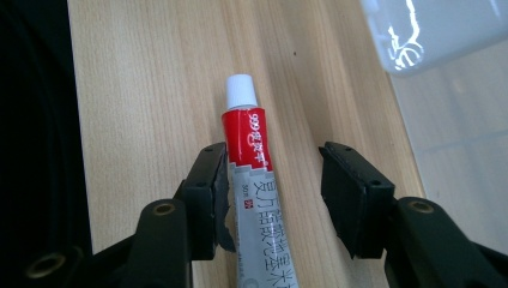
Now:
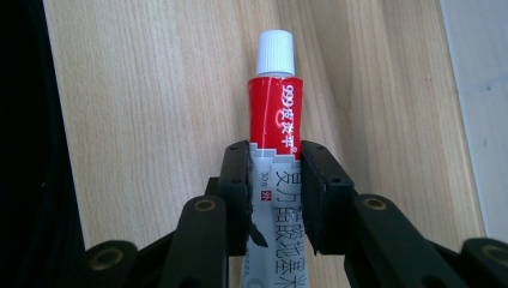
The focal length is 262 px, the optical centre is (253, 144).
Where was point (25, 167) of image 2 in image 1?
[38, 223]
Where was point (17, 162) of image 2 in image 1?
[30, 218]
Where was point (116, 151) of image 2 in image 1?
[133, 207]
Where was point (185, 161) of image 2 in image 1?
hidden
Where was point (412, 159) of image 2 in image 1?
hidden
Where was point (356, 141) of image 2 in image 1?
hidden
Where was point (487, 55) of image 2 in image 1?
[430, 126]
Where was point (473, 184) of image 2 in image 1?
hidden
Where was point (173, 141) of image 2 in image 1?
hidden
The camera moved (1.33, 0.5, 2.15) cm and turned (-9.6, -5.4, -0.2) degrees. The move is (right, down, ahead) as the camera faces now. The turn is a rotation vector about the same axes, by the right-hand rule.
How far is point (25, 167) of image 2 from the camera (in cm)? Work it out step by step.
Same point in image 1: (38, 223)
Lens distortion: small
With the camera's turn undone = (38, 223) rotated by (9.6, 5.4, 0.2) degrees = (82, 173)
Parallax in x = 82 - 25 = 57 px
Pixels from centre = 82 - 253 = -171 px
Depth = (focal length * move right - pixels from centre * move ahead) / parallax = (262 * 1.33 - (-171) * 2.15) / 57 = (348.46 - (-367.65)) / 57 = 716.11 / 57 = 12.6 cm
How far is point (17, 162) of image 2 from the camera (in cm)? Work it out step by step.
Same point in image 1: (30, 218)
Lens distortion: small
With the camera's turn undone = (30, 218) rotated by (9.6, 5.4, 0.2) degrees = (75, 168)
Parallax in x = 75 - 17 = 58 px
Pixels from centre = 75 - 253 = -178 px
Depth = (focal length * move right - pixels from centre * move ahead) / parallax = (262 * 1.33 - (-178) * 2.15) / 58 = (348.46 - (-382.7)) / 58 = 731.16 / 58 = 12.6 cm
